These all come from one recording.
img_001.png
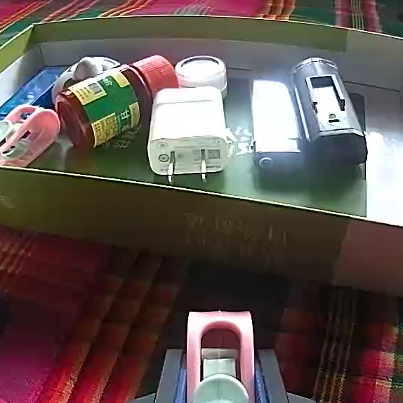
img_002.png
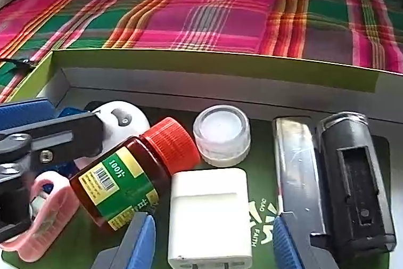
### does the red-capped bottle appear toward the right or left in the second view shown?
left

